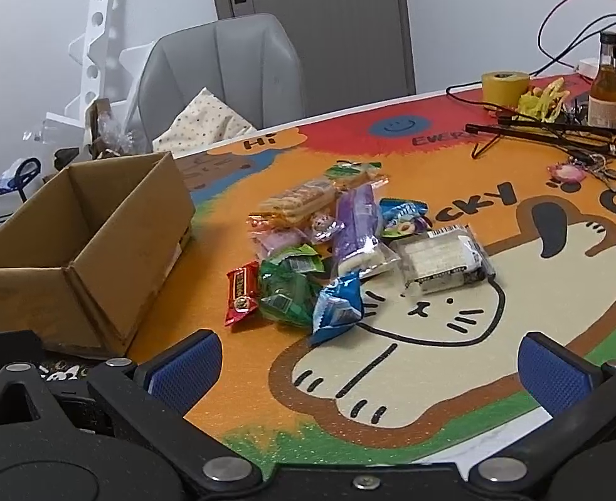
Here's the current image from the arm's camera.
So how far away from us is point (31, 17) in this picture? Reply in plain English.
About 1.71 m from the camera.

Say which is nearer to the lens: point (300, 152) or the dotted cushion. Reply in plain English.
Point (300, 152) is the nearer one.

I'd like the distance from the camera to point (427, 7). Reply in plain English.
Somewhere near 1.76 m.

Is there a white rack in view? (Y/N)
Y

